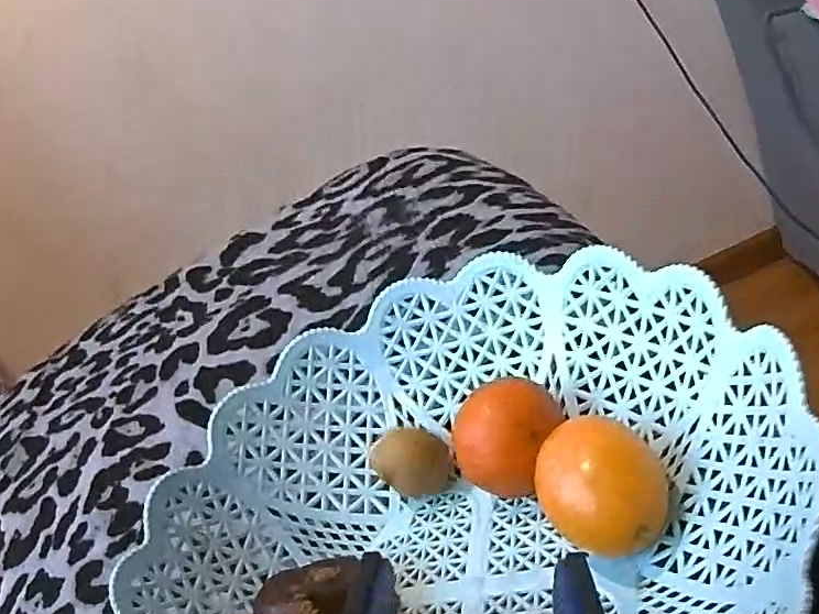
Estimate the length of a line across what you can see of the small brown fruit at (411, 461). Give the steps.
Real span ≈ 2.6 cm
Opposite edges: (402, 426), (420, 497)
Apparent span = √((420 - 402)² + (497 - 426)²) = 73 px
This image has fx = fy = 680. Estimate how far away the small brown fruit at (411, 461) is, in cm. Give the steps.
Depth = focal length × real span / apparent span = 680 × 2.6 / 73 = 24.2 cm
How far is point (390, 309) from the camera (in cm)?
26.5
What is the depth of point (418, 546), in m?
0.23
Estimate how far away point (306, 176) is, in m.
1.21
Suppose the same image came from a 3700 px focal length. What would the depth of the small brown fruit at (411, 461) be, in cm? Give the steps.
Depth = focal length × real span / apparent span = 3700 × 2.6 / 73 = 131.8 cm
